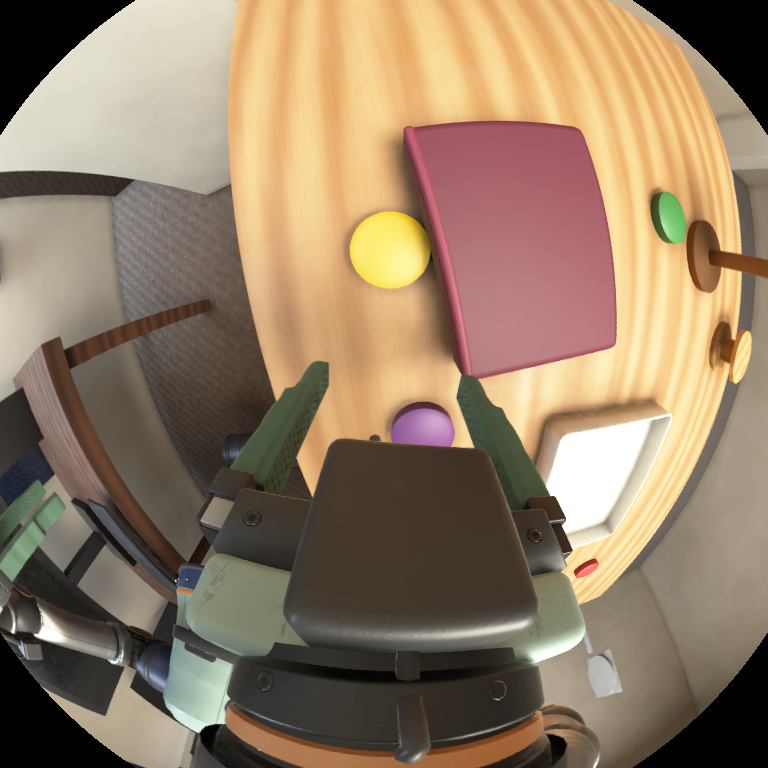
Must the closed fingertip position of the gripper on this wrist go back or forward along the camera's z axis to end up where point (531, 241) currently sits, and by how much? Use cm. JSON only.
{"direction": "back", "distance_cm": 2.7}

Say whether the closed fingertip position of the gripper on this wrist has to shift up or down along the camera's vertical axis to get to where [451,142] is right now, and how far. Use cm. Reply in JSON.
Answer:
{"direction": "up", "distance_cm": 14.5}

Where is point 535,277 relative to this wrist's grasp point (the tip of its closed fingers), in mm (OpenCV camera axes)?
(92, -67, -18)

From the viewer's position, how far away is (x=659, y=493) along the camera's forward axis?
0.290 m

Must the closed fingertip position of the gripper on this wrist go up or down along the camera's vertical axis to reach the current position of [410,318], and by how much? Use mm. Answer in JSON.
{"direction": "up", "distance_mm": 48}

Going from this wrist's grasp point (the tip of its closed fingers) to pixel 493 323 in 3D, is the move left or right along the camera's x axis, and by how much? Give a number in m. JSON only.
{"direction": "right", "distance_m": 0.064}

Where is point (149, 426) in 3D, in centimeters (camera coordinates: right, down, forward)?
(-126.4, 22.9, 109.6)

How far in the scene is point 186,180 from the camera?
0.565m

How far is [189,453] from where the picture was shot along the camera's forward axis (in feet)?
4.189

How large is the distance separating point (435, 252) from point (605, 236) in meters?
0.130

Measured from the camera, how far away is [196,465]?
51.59 inches

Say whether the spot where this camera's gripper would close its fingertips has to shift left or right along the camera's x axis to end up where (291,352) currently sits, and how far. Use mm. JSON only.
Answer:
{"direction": "left", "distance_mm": 84}

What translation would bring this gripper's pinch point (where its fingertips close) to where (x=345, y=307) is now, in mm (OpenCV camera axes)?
(-36, -57, 38)

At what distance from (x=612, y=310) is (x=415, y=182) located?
17.0 centimetres

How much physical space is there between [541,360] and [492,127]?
0.541 feet

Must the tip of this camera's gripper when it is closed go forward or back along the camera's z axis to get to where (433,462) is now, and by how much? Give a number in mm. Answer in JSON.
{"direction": "back", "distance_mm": 123}

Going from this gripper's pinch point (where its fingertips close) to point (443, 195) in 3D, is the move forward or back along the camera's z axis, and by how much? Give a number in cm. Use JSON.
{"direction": "back", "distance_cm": 3.3}

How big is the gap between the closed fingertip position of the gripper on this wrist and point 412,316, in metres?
0.064

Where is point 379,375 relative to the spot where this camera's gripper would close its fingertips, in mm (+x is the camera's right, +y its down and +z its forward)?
(-10, -5, 59)

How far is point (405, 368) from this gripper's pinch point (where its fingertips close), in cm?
5.7
